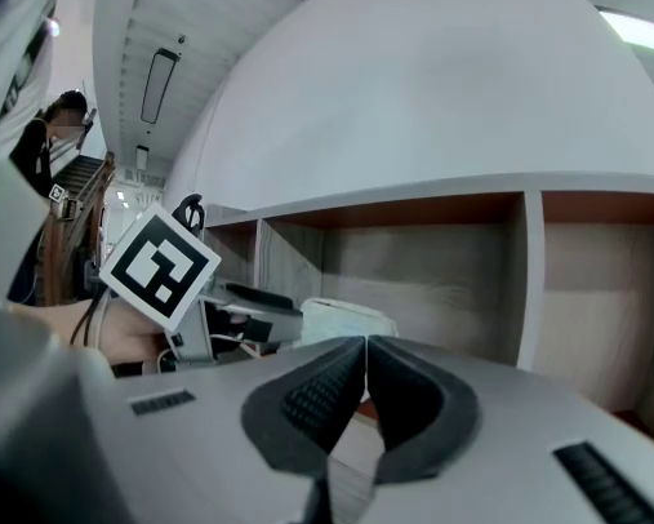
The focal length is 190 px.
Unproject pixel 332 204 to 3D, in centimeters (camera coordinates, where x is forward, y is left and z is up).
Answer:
(18.9, -0.4, 5.7)

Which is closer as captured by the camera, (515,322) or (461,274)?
(515,322)

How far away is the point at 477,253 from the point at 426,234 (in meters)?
0.075

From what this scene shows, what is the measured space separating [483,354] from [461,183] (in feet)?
0.736

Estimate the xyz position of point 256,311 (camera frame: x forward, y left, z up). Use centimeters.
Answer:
(16.6, 6.1, -4.3)

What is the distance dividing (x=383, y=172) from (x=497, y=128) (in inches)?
7.26

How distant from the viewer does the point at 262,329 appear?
6.64 inches

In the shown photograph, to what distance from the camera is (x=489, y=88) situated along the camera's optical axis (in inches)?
6.19

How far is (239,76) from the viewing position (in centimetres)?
94.9

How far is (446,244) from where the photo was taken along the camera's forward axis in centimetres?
22.8

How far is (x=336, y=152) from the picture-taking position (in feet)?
1.159

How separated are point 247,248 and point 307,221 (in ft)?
1.116

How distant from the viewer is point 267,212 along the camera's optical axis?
0.890ft

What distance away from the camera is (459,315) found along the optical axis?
21.7cm

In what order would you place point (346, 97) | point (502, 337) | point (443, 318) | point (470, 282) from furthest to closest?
1. point (346, 97)
2. point (443, 318)
3. point (470, 282)
4. point (502, 337)

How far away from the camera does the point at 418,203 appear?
0.474ft

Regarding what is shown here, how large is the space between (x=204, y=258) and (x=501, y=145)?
0.347 m

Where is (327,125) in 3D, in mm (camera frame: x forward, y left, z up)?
(372, 9, 299)

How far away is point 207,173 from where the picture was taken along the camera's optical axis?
3.220 feet

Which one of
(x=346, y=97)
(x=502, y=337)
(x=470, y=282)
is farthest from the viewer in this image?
(x=346, y=97)

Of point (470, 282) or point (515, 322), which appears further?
point (470, 282)

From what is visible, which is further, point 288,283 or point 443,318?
point 288,283

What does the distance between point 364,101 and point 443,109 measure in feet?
0.548
